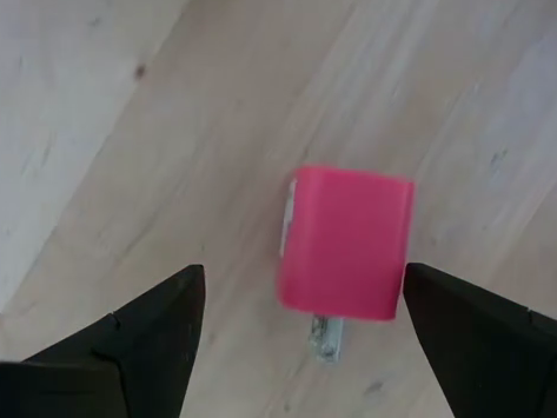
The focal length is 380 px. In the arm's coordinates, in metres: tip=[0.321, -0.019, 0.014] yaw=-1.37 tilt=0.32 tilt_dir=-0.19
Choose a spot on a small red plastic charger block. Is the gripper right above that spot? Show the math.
Small red plastic charger block: pixel (347, 229)
Where the gripper would land: (303, 276)
Offset right in the image ≈ 0.010 m
Offset up in the image ≈ 0.014 m
Image right, in the arm's axes = (cos(yaw), sin(yaw)) = (cos(-1.37), sin(-1.37)) = (0.199, -0.980)
Image up, in the arm's axes = (-sin(yaw), cos(yaw)) = (0.980, 0.199)
Move = offset right × image right + offset up × image up = 0.010 × (0.199, -0.980) + 0.014 × (0.980, 0.199) = (0.016, -0.007) m
Target = tip + move = (0.321, -0.019) + (0.016, -0.007) = (0.337, -0.026) m
Length of the move = √(0.016² + (-0.007)²) = 0.017 m
Lined up (within 0.02 m)? 0.017 < 0.02, so yes
